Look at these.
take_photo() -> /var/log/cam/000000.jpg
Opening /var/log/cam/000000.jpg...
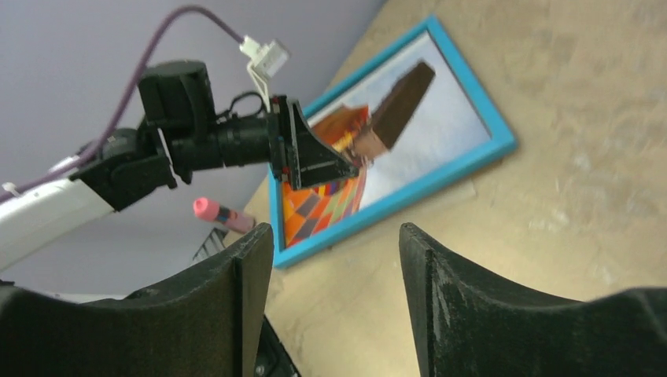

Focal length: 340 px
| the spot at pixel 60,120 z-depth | 0.572 metres |
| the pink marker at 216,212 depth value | 0.670 metres |
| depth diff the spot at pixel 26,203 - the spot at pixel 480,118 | -0.169 metres |
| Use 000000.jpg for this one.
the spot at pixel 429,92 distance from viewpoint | 0.574 metres |
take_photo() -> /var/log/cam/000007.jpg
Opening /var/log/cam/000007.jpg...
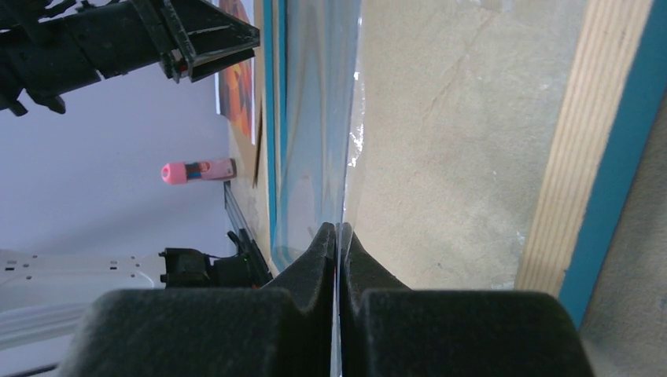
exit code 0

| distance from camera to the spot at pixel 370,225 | 0.240 metres |
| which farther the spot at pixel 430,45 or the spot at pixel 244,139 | the spot at pixel 244,139 |
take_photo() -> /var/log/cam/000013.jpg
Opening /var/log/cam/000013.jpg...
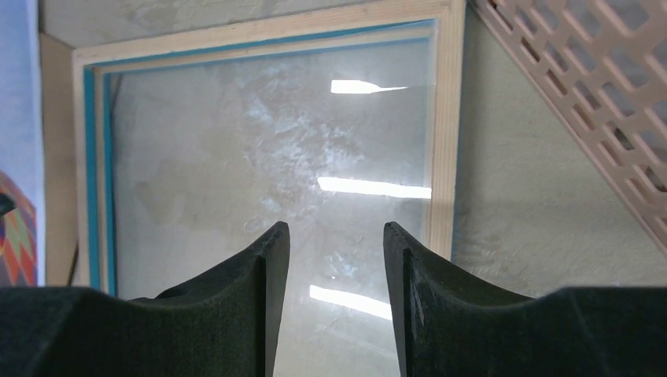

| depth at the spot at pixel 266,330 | 0.100 metres |
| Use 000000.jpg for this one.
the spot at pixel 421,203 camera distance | 0.504 metres |
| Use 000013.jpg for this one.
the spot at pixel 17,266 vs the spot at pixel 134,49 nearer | the spot at pixel 134,49 |
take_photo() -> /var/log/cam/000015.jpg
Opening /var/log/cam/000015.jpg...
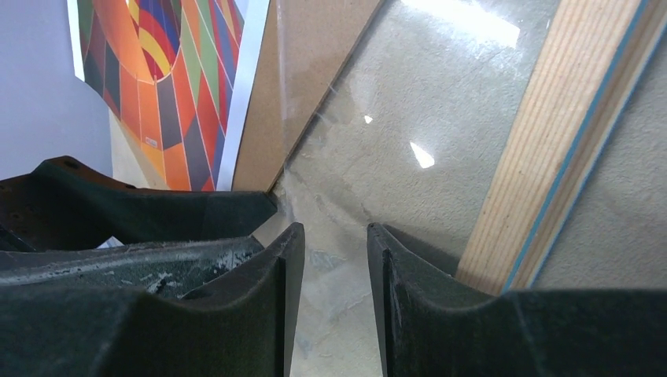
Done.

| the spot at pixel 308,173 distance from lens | 0.171 metres |
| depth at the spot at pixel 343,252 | 0.169 metres |
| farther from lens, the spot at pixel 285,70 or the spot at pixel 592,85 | the spot at pixel 285,70 |
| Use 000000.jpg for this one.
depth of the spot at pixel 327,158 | 0.395 metres |
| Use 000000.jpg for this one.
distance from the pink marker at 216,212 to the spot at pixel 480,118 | 0.501 metres |
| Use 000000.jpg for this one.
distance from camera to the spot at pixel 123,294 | 0.773 metres |
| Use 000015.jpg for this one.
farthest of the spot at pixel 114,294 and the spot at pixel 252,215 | the spot at pixel 252,215 |
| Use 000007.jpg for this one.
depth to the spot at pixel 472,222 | 0.157 metres |
